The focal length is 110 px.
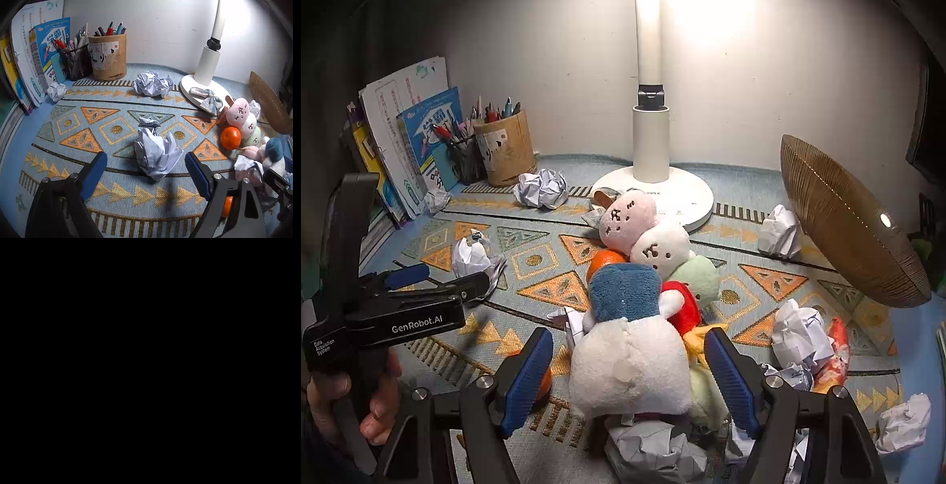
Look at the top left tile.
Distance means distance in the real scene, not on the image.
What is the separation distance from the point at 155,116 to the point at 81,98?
0.551 feet

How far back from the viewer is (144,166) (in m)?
0.12

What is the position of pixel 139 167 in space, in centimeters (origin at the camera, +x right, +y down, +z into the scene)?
(-0.8, 5.8, 13.7)

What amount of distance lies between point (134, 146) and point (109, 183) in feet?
0.20

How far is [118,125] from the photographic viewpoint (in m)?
0.18

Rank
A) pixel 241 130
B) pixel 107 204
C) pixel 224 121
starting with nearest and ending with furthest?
pixel 107 204 < pixel 241 130 < pixel 224 121

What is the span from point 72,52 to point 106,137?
25.9 cm

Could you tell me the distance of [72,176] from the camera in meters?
0.06

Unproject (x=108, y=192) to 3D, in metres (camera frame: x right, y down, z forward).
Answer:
(-0.045, 0.086, 0.112)

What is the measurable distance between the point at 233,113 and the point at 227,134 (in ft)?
0.11

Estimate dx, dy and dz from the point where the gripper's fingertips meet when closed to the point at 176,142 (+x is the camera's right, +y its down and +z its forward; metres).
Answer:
(0.049, -0.004, 0.036)

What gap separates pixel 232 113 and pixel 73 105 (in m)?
0.30

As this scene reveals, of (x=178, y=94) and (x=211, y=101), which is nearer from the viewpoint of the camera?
(x=211, y=101)

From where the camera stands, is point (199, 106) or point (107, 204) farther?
point (199, 106)

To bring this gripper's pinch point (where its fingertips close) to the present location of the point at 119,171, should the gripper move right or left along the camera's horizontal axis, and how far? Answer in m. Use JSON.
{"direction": "left", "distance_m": 0.033}

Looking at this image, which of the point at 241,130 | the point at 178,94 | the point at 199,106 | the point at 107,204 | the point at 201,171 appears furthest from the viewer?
the point at 178,94

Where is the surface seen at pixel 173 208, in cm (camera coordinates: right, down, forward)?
(3.4, 10.4, 10.3)

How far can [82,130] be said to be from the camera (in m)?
0.17

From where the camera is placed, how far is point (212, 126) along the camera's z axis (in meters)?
0.19

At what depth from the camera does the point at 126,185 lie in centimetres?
12.2

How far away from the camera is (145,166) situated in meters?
0.12

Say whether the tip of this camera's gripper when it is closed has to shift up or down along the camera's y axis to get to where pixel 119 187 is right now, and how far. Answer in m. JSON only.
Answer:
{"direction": "down", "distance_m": 0.045}

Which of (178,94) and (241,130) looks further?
(178,94)

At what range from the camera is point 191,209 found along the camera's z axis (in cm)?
10.1

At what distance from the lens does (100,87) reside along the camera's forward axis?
24.8 centimetres

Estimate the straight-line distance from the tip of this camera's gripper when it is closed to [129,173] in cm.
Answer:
3.6

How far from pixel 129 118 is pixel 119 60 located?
6.01 inches
